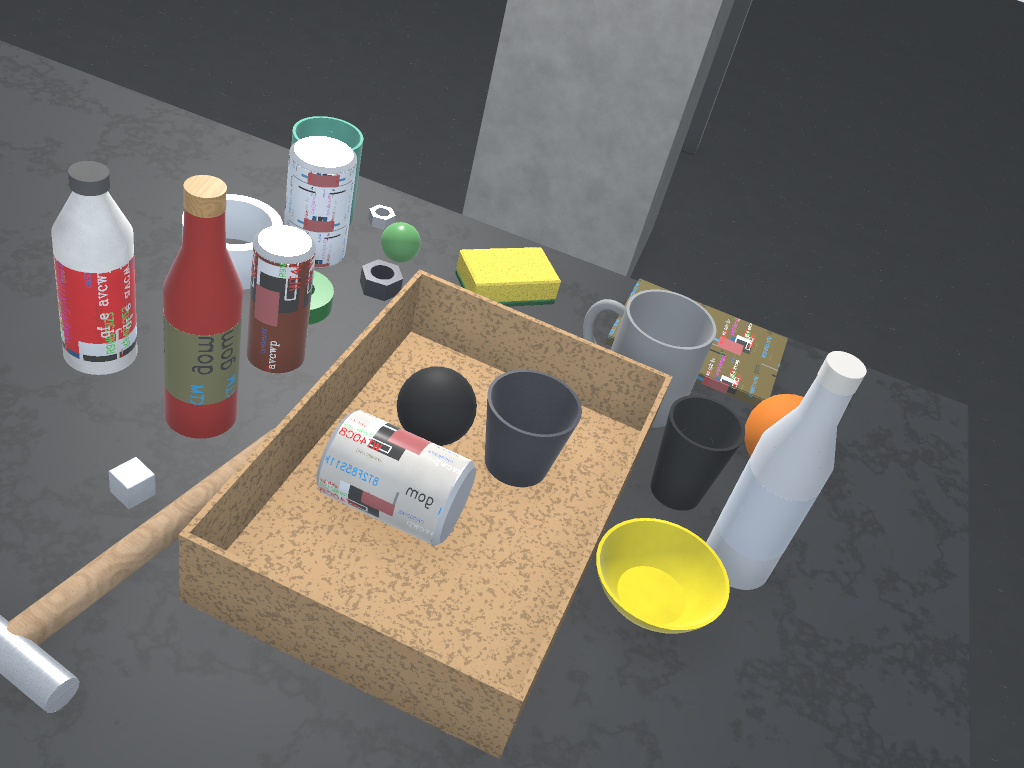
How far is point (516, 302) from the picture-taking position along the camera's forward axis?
1.111 metres

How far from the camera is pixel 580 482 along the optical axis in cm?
93.8

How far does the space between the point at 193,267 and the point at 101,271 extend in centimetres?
11.3

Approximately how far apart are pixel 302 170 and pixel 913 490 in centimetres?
67.3

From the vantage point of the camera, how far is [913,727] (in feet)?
2.693

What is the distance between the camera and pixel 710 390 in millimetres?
1079

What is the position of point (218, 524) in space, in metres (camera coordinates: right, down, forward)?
(-0.215, 0.103, 0.766)

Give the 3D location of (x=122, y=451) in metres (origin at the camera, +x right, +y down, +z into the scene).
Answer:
(-0.319, 0.055, 0.858)

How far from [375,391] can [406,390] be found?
120mm

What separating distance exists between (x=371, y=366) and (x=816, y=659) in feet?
1.511

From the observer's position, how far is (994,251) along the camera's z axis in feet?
9.432

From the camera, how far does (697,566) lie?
0.872 meters

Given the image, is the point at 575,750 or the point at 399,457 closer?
the point at 575,750

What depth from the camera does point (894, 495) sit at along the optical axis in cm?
101.8

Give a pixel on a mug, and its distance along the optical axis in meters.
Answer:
(667, 327), 1.039 meters

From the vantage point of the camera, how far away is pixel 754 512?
835mm

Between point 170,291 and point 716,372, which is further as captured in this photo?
point 716,372

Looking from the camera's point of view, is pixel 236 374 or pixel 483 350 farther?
pixel 483 350
